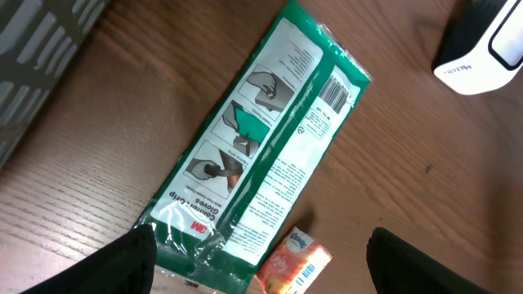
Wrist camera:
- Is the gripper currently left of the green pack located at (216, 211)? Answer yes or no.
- No.
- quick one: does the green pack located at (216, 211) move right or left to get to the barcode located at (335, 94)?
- Right.
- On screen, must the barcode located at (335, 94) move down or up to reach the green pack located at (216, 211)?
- Down.
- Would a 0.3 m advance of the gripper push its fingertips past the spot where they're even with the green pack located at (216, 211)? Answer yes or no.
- Yes.
